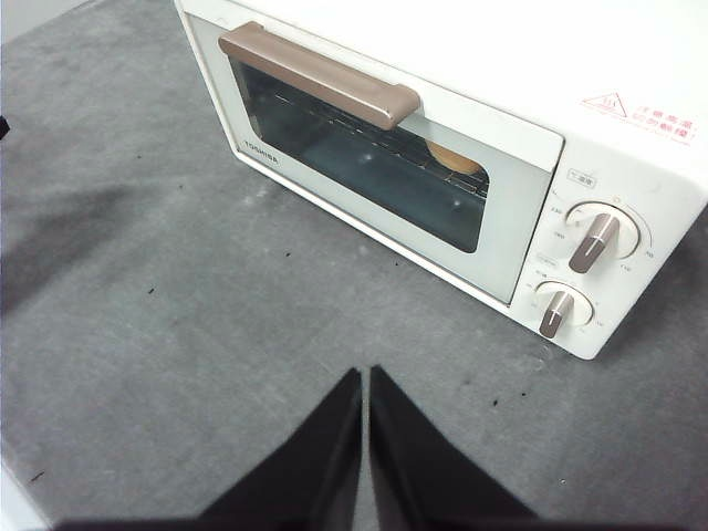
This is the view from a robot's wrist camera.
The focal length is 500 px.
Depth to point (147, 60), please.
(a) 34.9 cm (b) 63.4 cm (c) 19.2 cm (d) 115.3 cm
b

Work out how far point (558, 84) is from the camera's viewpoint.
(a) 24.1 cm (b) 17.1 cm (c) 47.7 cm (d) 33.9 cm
a

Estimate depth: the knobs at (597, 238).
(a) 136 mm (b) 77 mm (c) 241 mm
c

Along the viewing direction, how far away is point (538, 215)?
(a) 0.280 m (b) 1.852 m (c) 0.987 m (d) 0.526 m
a

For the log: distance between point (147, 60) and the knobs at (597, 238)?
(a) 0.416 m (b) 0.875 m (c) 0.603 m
c

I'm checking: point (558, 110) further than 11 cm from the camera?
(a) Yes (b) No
a

